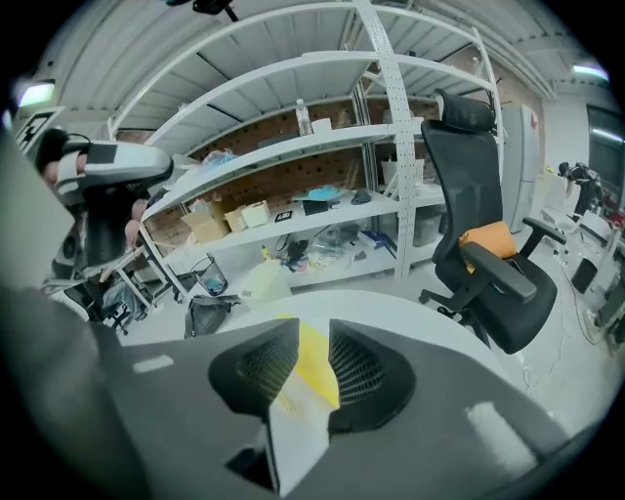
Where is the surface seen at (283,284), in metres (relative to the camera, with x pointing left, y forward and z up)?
(0.182, 0.852, -0.223)

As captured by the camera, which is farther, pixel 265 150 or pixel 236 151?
pixel 236 151

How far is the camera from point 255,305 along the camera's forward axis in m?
0.716

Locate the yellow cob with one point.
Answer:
[313,370]

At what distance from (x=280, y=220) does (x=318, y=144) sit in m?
0.483

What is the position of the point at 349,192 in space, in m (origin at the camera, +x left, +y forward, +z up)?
(-0.283, 1.139, 0.443)

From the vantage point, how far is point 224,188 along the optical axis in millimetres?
1252

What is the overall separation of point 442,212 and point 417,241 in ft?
0.973

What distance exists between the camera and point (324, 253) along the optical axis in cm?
113.6

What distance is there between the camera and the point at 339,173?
4.039 ft

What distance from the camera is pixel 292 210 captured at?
101.4cm

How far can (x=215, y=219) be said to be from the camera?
842 millimetres

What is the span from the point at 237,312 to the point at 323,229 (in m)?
1.057

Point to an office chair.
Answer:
[500,275]

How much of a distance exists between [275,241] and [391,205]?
1.063 metres

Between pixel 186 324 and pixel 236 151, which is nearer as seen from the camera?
pixel 186 324

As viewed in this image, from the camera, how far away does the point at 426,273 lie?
3.200 feet

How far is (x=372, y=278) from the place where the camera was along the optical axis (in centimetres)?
107.7

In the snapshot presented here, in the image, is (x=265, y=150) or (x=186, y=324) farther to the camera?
(x=186, y=324)
